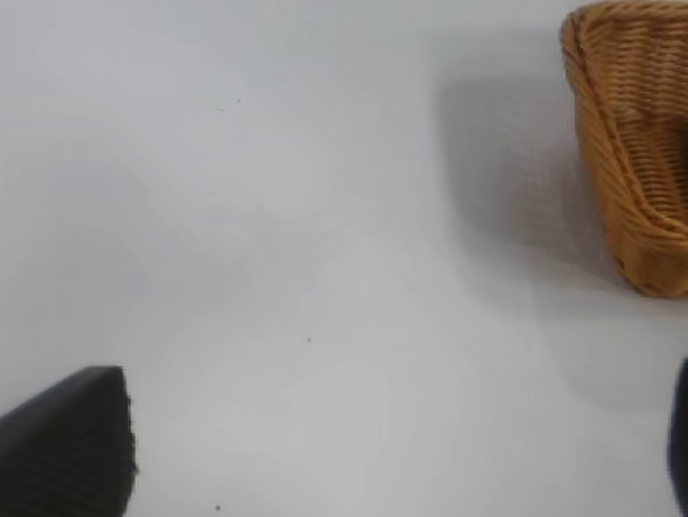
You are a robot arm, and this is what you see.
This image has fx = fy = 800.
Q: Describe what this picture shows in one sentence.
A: A mostly bare white surface with part of a brown woven basket at the upper right and dark gripper fingers at the lower left and right edges.
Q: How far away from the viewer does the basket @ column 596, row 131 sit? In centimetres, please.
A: about 42.9 cm
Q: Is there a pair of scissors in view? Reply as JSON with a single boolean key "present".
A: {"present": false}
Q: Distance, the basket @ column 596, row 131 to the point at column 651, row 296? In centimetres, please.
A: about 9.8 cm
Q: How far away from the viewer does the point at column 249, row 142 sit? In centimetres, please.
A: about 52.2 cm
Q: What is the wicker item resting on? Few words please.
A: a white surface
